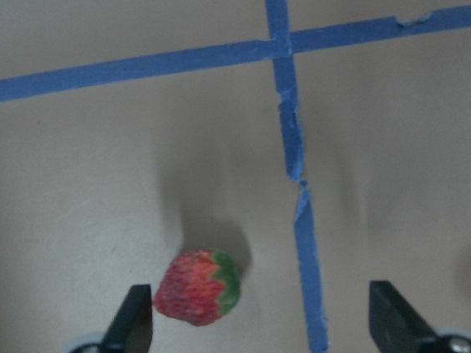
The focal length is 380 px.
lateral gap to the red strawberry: 24 mm left.
